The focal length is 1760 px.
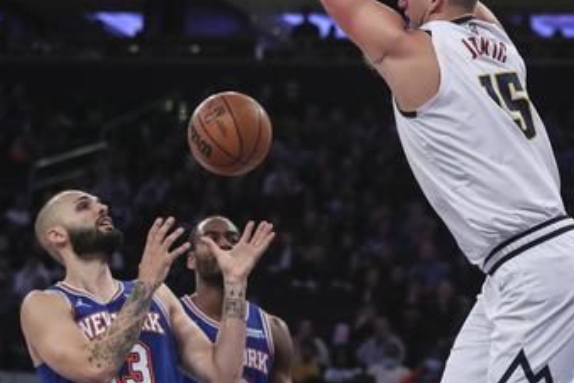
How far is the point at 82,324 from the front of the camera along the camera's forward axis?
7.16m

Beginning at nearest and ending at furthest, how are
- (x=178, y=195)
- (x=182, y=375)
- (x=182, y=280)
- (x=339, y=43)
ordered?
(x=182, y=375) → (x=182, y=280) → (x=178, y=195) → (x=339, y=43)

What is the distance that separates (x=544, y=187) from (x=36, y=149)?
2405 centimetres

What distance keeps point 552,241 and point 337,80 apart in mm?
25558

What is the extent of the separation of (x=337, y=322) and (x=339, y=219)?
10.2 feet

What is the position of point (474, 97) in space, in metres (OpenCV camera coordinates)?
(0.68, -0.34, 6.39)

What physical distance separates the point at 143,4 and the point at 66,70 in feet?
10.4

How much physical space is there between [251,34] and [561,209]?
2970cm

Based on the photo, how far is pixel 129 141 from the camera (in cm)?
3004

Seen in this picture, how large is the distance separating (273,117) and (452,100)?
76.7 feet

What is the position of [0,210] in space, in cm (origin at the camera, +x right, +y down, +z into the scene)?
(-470, 32, 2912)

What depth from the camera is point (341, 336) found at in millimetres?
21687

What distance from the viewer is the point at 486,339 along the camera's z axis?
6542mm

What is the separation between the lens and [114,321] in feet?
23.0

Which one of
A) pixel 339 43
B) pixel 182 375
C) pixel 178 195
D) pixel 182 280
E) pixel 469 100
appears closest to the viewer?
pixel 469 100

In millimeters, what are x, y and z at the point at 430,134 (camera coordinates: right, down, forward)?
(527, -208, 6438)

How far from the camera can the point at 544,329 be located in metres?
6.38

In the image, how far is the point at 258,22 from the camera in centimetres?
3728

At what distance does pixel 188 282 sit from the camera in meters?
22.1

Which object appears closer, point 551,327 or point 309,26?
point 551,327

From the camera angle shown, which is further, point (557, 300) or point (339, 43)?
point (339, 43)

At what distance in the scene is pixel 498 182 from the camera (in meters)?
6.40
